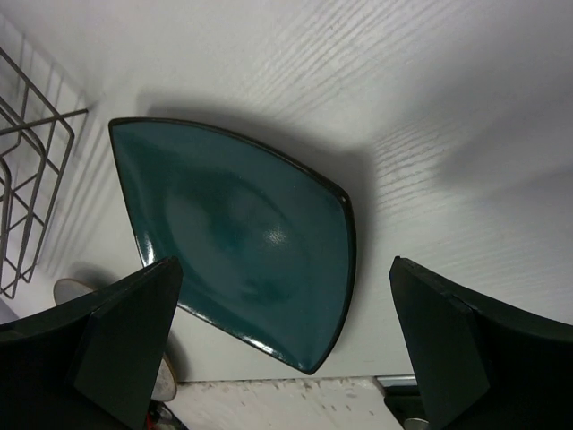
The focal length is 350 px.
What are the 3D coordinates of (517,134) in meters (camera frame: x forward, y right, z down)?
(0.143, 0.096, -0.032)

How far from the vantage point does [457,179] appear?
0.537 feet

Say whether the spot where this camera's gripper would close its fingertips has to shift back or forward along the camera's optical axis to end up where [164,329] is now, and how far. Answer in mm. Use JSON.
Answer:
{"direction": "back", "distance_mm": 20}

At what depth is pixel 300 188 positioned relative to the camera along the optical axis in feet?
0.60

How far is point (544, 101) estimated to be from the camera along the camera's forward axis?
0.13 metres

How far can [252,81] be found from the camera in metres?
0.19

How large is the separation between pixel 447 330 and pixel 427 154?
9.5 cm

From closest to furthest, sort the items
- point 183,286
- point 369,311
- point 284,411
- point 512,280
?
point 512,280
point 369,311
point 183,286
point 284,411

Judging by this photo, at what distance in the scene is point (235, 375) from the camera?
1.249 feet

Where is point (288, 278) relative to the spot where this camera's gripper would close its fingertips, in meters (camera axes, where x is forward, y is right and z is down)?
(0.080, 0.003, 0.021)

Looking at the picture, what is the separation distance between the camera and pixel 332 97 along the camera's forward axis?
0.567 feet

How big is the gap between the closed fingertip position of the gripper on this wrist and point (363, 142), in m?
0.07

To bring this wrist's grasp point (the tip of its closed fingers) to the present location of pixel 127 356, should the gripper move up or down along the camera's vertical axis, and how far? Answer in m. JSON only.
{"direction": "down", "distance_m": 0.020}

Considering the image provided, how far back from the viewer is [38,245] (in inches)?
18.54

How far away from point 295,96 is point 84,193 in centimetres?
25.7

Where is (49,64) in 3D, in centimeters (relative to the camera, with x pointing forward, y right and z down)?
(26.7, -17.9, -11.4)

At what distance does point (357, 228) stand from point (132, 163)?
0.512ft

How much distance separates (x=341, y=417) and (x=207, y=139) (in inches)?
10.74

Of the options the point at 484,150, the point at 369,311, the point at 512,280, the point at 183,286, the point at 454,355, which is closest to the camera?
the point at 454,355

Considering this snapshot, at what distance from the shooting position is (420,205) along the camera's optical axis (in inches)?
7.05

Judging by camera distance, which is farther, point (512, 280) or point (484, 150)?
point (512, 280)

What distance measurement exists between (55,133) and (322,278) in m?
0.27

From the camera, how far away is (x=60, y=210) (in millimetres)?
383

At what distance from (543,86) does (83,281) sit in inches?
19.81

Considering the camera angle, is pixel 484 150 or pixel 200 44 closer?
pixel 484 150

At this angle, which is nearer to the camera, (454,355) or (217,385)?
(454,355)

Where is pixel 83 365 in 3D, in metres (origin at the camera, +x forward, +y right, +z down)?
(0.079, -0.045, 0.034)
